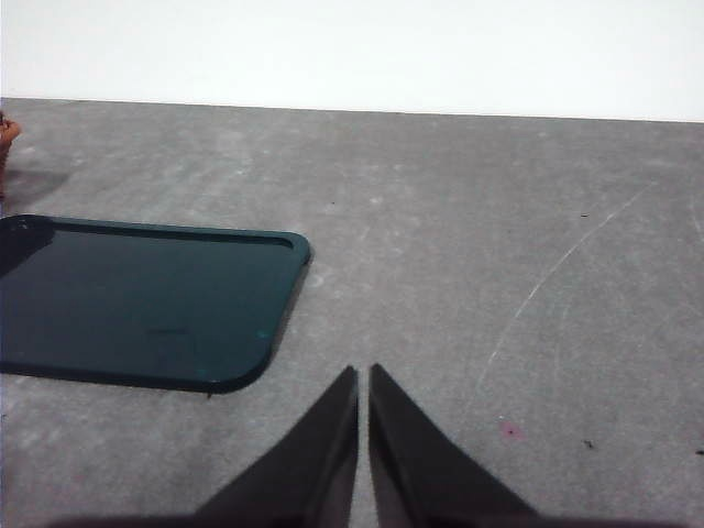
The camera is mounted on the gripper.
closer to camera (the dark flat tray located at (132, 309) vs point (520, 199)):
the dark flat tray located at (132, 309)
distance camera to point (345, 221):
43.2 cm
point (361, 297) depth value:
34.1 cm
